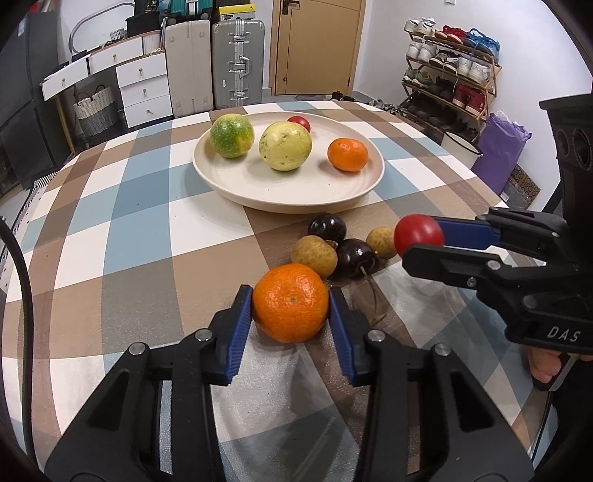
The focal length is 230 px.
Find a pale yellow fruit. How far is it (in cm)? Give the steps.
Pixel: (285, 146)
Edge pixels: (266, 164), (304, 126)
Apparent size = sqrt((304 - 266)**2 + (164 - 126)**2) = 54 px
Physical size ~ 5.1 cm
Depth = focal length * physical size / apparent size = 230 * 5.1 / 54 = 21.7 cm
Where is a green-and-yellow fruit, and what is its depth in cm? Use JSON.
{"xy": [232, 135], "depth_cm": 20.0}
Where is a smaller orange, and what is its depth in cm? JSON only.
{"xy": [347, 155], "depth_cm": 20.8}
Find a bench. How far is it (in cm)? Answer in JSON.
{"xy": [122, 237], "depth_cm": 15.5}
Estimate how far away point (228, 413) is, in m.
0.088
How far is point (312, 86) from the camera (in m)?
1.983
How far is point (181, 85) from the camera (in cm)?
113.4
